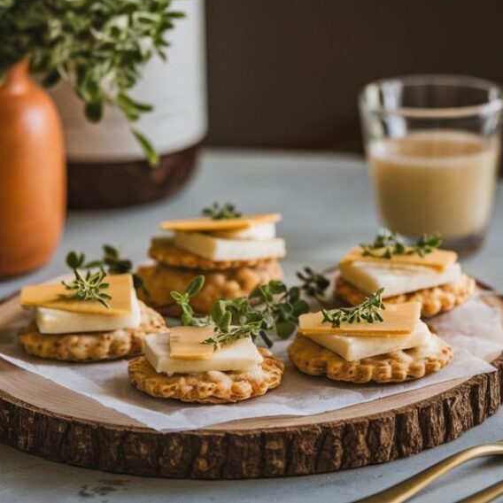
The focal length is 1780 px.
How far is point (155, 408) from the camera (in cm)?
60.6
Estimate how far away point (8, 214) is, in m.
0.777
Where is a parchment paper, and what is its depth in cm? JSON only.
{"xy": [293, 389], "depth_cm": 62.1}
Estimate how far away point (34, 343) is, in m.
0.651
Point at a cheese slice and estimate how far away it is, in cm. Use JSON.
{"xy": [383, 328], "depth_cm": 62.3}
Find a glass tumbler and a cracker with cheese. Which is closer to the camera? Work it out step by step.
Glass tumbler: at (435, 153), depth ≈ 84.7 cm
Cracker with cheese: at (371, 364), depth ≈ 62.0 cm
Depths: 62.0 < 84.7
Closer to the camera: cracker with cheese
